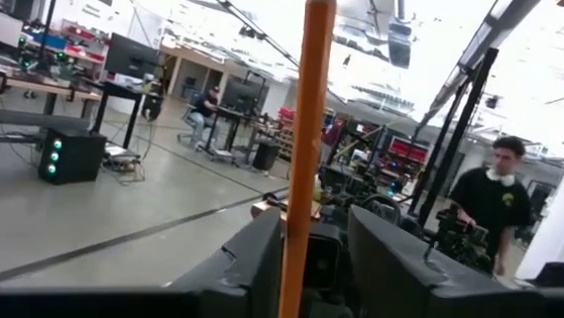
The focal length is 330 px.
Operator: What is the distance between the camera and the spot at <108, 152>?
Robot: 400 cm
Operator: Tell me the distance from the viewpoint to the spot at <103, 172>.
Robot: 380 cm
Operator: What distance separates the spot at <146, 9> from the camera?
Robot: 524 cm
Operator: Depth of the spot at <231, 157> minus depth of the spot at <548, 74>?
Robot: 159 cm
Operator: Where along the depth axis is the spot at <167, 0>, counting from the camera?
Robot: 543 cm
